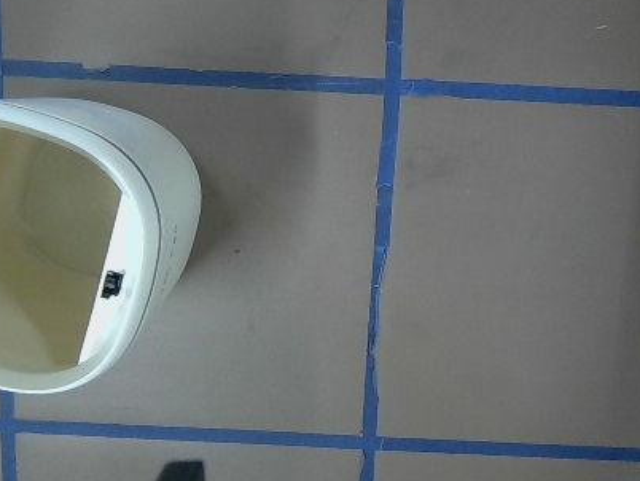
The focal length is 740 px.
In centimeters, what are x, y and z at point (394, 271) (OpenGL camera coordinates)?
(4.7, -2.0, -47.1)

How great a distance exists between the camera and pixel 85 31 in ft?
1.468

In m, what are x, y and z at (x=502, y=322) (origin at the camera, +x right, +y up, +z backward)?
(0.118, -0.053, -0.474)

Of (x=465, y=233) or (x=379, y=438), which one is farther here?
(x=379, y=438)

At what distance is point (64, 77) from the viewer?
455 millimetres

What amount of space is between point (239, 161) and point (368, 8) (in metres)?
0.122

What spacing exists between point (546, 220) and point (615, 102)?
0.083 metres

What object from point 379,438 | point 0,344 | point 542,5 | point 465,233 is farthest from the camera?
point 379,438

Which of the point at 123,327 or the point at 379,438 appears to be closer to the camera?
the point at 123,327

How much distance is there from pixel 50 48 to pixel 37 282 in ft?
0.467

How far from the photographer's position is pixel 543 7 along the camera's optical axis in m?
0.423

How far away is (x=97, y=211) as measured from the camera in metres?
0.470

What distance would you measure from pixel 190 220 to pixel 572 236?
0.235 metres

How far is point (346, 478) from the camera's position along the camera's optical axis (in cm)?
50.9

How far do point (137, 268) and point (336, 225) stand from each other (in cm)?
15.9

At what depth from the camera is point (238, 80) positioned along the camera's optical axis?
1.469ft

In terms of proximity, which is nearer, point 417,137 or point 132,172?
point 132,172

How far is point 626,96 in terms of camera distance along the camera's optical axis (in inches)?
17.01

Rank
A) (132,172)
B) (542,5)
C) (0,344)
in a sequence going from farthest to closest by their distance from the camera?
(542,5) → (0,344) → (132,172)

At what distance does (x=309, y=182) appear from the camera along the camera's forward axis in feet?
1.510

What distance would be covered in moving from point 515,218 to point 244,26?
20.4cm

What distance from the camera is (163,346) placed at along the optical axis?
1.621ft

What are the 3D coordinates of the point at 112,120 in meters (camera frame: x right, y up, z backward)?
(-0.107, 0.062, -0.386)
